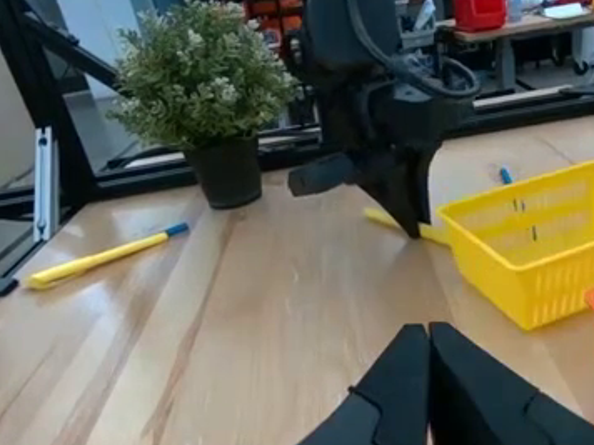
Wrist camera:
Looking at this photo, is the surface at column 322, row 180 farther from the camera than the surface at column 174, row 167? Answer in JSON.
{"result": false}
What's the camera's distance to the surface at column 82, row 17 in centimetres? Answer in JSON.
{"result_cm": 496.7}
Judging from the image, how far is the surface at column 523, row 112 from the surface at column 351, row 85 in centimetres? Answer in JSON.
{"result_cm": 38.7}
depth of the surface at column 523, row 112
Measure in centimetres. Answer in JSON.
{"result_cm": 70.2}
